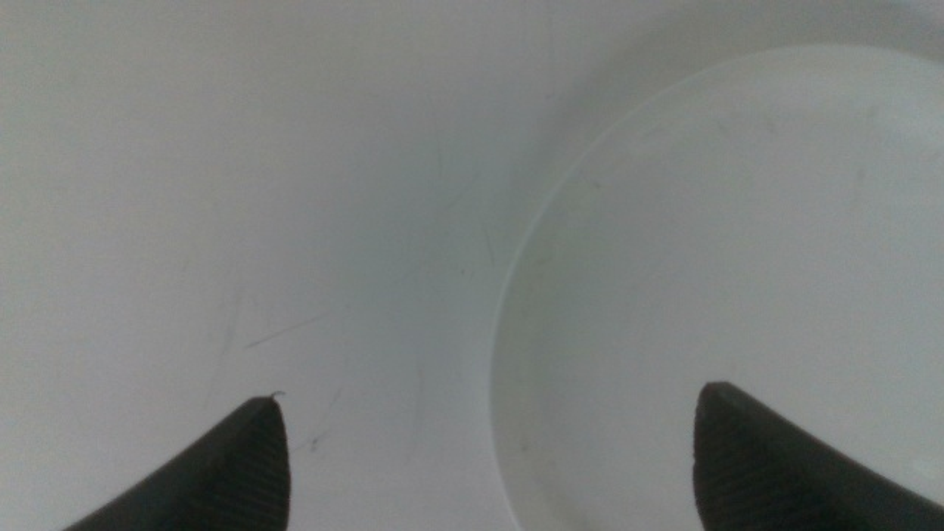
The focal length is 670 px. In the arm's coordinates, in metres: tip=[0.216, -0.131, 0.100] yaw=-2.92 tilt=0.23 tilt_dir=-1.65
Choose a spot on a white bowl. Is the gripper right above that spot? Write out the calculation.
White bowl: pixel (739, 295)
Where the gripper would land: (472, 324)
Gap right in the image ~ 0.077 m
Gap up in the image ~ 0.004 m
Image right, in the arm's axes = (cos(yaw), sin(yaw)) = (cos(-2.92), sin(-2.92)) = (-0.976, -0.220)
Image up, in the arm's axes = (-sin(yaw), cos(yaw)) = (0.220, -0.976)
Move = gap right * image right + gap up * image up = 0.077 * (-0.976, -0.220) + 0.004 * (0.220, -0.976) = (-0.074, -0.021) m
Goal = tip + move = (0.216, -0.131) + (-0.074, -0.021) = (0.142, -0.152) m
Length of the move = sqrt((-0.074)**2 + (-0.021)**2) = 0.077 m
Lined up (within 0.02 m)? 0.077 >= 0.02, so no
